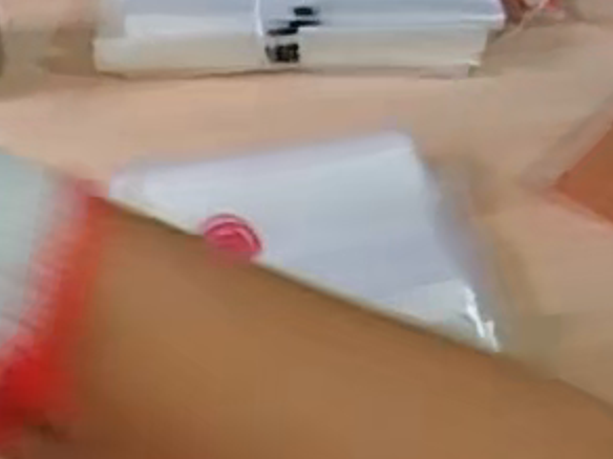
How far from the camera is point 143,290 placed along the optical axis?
0.253 meters

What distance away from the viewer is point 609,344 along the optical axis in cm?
82.6

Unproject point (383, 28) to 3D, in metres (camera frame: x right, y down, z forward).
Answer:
(0.058, -0.152, 0.974)

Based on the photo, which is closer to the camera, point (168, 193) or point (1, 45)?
point (168, 193)

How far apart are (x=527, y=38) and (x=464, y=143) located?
0.129m

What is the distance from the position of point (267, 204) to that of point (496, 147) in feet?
0.600

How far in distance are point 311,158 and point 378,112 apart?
10.0 cm

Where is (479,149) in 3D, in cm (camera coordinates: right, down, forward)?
(12.6, -5.8, 93.6)

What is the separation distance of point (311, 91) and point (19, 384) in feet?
2.429

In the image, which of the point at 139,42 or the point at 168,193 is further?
the point at 139,42

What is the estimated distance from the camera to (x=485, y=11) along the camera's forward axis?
971 mm

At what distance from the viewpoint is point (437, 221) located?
0.833 meters

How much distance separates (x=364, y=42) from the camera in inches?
38.31

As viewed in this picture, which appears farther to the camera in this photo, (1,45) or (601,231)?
(1,45)

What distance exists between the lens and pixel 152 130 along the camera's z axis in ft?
3.173

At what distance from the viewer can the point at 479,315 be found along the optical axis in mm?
782

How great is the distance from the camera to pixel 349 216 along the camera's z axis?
0.847 meters

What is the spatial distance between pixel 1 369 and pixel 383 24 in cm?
76.6

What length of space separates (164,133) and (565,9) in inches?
13.09

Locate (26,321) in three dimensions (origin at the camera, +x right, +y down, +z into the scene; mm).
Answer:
(-49, 16, 234)

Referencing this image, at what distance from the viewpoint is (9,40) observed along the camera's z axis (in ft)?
3.342
